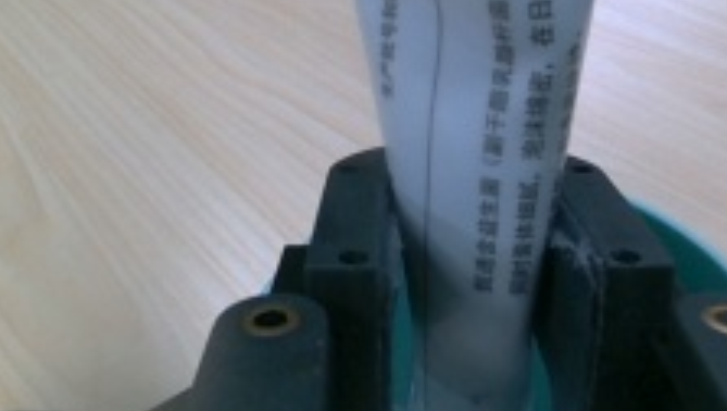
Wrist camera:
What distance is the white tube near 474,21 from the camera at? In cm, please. The depth is 6.7cm.
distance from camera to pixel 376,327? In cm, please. Its depth is about 7.8cm.
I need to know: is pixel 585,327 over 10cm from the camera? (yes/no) no
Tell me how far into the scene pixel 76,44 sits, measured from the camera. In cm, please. It's roughly 37.6cm from the lens.
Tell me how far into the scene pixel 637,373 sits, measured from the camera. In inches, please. The camera is 3.0in from pixel 637,373.
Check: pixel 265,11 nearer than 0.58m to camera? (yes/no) yes
